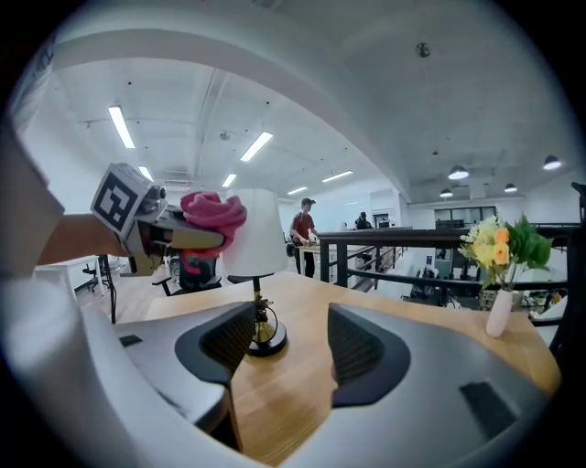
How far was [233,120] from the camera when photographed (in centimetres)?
238.0

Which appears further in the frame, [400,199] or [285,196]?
[285,196]

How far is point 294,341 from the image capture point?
0.307 meters

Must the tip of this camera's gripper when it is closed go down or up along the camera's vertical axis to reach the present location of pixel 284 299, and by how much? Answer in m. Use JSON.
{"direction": "down", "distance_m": 0.229}

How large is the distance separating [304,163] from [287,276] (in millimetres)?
4796

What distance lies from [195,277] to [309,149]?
4.289 meters

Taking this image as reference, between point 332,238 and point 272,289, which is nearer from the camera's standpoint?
point 272,289

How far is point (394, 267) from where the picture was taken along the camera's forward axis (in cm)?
243.2

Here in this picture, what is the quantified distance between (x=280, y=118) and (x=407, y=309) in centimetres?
358.5

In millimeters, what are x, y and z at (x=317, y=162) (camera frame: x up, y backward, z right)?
(2564, -4662, 921)

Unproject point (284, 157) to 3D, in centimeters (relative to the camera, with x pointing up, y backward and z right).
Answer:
(249.8, -426.1, -25.2)

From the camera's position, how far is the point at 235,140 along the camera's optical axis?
3.075 m

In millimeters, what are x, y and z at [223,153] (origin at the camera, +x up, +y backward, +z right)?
(2373, -3541, -2023)

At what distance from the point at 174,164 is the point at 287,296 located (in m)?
5.264

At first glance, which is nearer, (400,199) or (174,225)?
(174,225)

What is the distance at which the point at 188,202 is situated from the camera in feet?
0.588

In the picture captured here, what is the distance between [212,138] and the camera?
2.813 meters

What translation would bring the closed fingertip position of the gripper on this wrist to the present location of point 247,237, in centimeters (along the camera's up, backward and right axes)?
(4.5, -14.2, -7.5)

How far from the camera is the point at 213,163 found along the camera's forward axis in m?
3.977

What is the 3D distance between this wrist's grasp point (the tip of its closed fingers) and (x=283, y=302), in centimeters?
47.6

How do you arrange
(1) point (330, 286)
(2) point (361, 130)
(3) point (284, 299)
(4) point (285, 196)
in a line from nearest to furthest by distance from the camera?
(3) point (284, 299)
(1) point (330, 286)
(2) point (361, 130)
(4) point (285, 196)

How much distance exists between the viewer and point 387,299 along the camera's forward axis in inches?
17.97

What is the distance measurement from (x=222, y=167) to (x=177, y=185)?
1.770m

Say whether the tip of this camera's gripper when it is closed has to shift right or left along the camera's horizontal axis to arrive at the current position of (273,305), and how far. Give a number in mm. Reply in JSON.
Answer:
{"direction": "left", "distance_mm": 65}

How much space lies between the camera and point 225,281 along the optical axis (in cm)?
280.9

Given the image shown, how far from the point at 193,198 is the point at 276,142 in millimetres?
4057

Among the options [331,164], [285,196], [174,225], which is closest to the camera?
[174,225]
